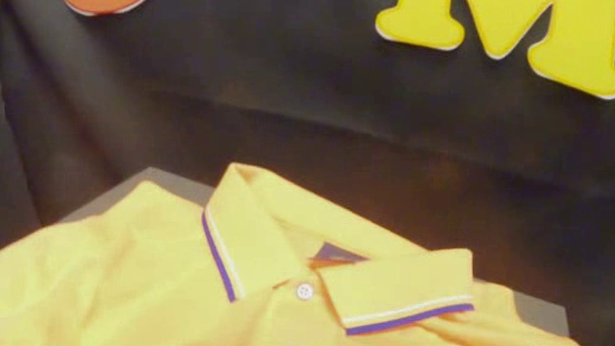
Query: Between the spot at pixel <516, 148> and the orange-yellow polo shirt located at <54, 327>, which is at greater depth?
1: the orange-yellow polo shirt located at <54, 327>
2: the spot at pixel <516, 148>
Result: 2
Query: the depth at the spot at pixel <274, 327>?
1: 5.9 cm
2: 9.8 cm
3: 16.4 cm
Result: 3
Query: Are the camera and the spot at pixel <154, 193> separated by more than 60 cm?
1: Yes
2: No
Result: 2
Query: Which has the lower depth value, the spot at pixel <418, 99> or the spot at pixel <86, 78>?
1: the spot at pixel <418, 99>
2: the spot at pixel <86, 78>
Result: 1
Query: Report the depth value at the spot at pixel <457, 55>.
1: 30.1 cm
2: 48.8 cm
3: 79.0 cm
Result: 2
Query: Depth estimate for the spot at pixel <216, 228>, please.
1: 11.9 cm
2: 39.0 cm
3: 21.5 cm
4: 70.5 cm
Result: 3
Query: So how far is the orange-yellow polo shirt located at <54, 327> from the spot at pixel <516, 148>?
1: 29.2 cm
2: 59.9 cm
Result: 2
